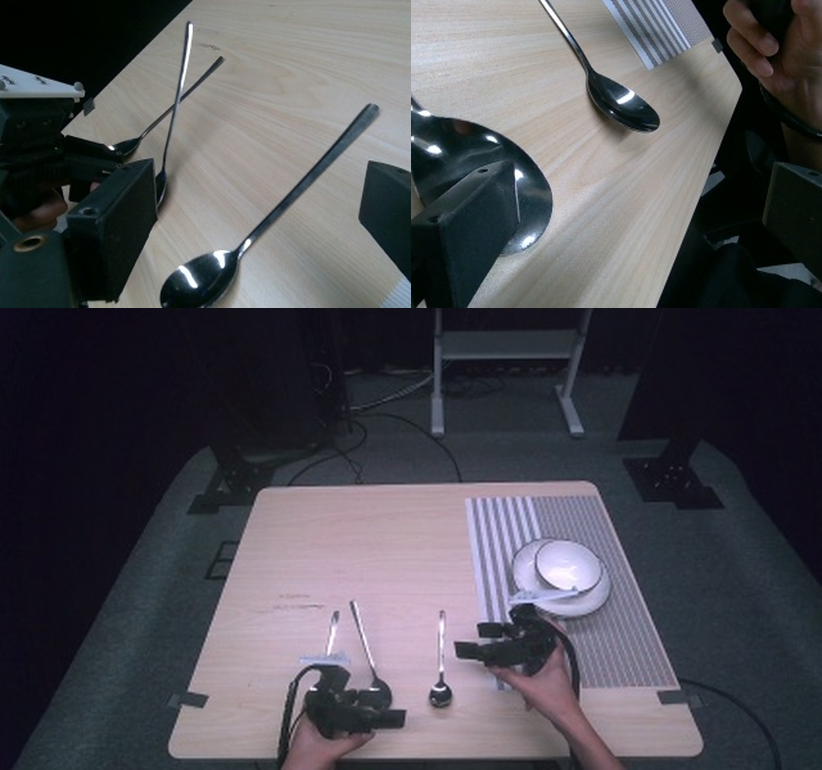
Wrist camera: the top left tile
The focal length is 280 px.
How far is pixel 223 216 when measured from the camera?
202mm

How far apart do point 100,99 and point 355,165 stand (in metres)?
0.422

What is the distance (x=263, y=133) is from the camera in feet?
0.734

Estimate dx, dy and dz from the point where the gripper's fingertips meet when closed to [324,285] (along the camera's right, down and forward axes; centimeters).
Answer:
(4.3, 6.2, 2.8)

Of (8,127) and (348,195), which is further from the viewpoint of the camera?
(8,127)

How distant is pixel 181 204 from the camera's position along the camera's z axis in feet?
0.764

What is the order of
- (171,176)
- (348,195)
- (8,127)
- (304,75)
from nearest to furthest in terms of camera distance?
1. (348,195)
2. (8,127)
3. (304,75)
4. (171,176)

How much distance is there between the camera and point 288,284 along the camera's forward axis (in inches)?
5.90

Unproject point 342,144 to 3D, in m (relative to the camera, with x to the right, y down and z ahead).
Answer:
(0.090, -0.006, 0.177)

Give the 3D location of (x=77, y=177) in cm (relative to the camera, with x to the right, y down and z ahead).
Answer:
(-11.1, 2.1, 25.6)

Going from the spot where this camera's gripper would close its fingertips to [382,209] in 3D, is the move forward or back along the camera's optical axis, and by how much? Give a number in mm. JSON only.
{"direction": "back", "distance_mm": 29}

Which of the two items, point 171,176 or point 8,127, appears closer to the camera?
point 8,127

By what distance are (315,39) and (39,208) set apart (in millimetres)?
295

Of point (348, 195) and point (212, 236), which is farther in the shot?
point (212, 236)

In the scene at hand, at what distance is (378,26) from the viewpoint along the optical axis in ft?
0.707

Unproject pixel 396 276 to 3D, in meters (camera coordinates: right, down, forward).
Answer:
(0.090, 0.058, 0.123)

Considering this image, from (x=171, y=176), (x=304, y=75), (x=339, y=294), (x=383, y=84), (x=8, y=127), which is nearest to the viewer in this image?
(x=339, y=294)

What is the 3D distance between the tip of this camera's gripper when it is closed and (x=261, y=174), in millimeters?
94

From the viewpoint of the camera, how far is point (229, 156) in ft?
0.760

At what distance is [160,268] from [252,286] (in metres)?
0.077

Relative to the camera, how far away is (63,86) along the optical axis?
232mm

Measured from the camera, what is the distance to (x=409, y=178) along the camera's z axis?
7.4cm

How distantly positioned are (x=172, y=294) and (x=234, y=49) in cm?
26.6

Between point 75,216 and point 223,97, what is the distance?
23.7 cm

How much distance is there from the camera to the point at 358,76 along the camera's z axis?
199 millimetres

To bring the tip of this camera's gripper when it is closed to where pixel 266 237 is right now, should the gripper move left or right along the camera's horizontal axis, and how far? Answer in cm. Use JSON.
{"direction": "right", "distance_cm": 1.9}

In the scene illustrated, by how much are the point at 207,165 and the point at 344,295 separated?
0.141 meters
